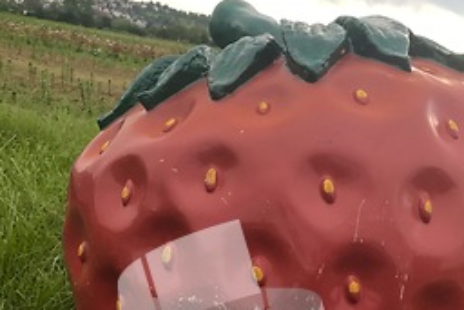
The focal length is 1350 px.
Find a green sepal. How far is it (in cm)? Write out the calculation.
Pixel: (138, 87)
Opposite edges: (100, 129), (171, 55)
Size in the image = √((171 − 100)² + (129 − 55)²) = 103 px
True size ≈ 17.6 cm
Distance = focal length × true size ÷ size in the image = 1350 × 17.6 ÷ 103 = 230.7 cm
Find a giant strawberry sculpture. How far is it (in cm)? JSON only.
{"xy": [330, 251], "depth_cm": 208.2}
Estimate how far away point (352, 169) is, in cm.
209.5
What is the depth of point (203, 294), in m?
2.139
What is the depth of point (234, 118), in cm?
213.2
